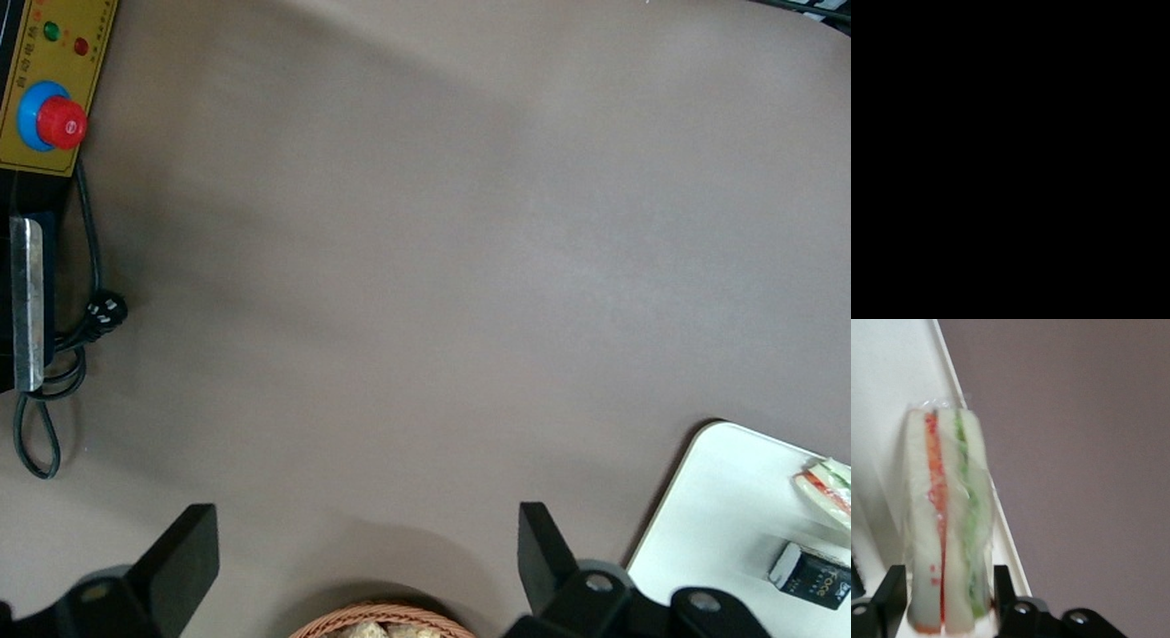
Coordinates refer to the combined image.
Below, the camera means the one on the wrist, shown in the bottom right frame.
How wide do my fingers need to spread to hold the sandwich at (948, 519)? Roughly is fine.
about 2 in

